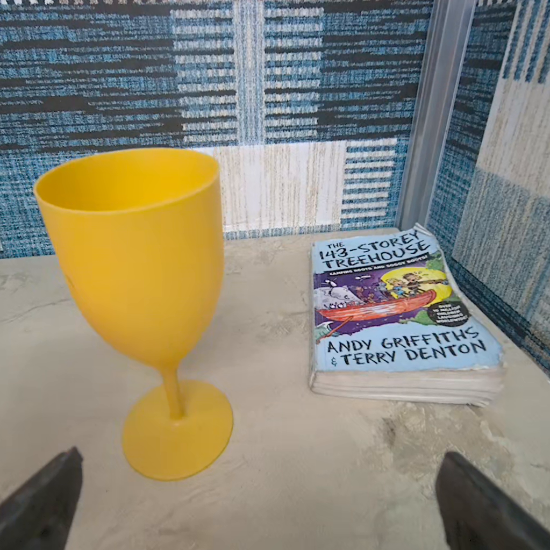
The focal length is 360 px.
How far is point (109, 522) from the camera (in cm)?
20.2
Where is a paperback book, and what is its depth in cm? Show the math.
Pixel: (402, 311)
Opposite edges: (314, 313), (472, 315)
Size in the image = √((472 - 314)² + (315 - 313)²) = 158 px
Actual size ≈ 12.4 cm
Distance from the camera = focal length · actual size / size in the image = 360 · 12.4 / 158 = 28.3 cm
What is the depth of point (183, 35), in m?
0.41
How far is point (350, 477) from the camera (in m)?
0.22
